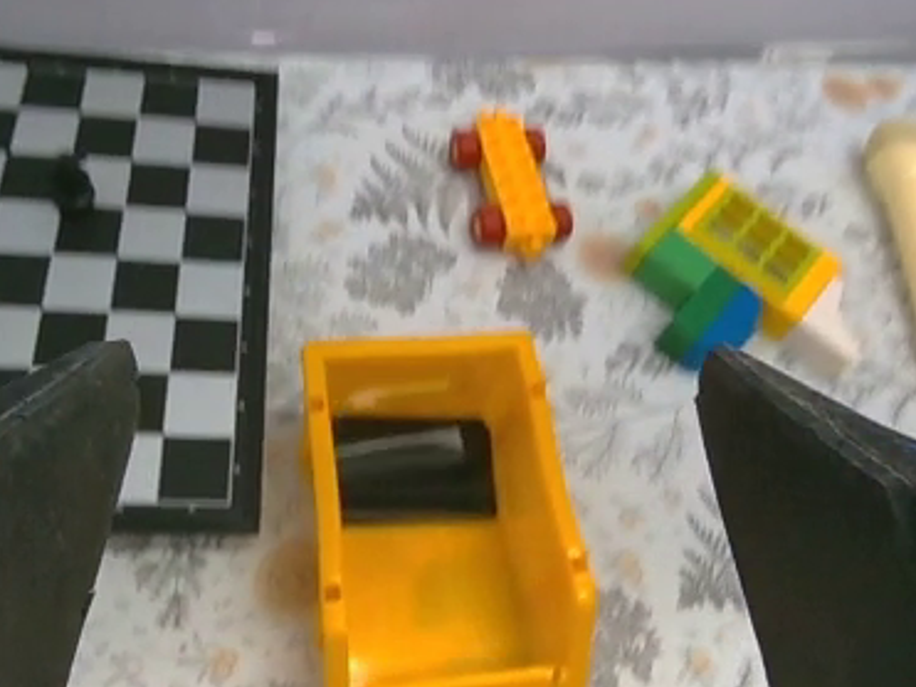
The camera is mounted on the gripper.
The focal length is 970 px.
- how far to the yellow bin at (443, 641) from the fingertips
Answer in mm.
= 376
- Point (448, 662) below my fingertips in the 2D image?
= yes
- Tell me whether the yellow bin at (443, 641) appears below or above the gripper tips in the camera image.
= below
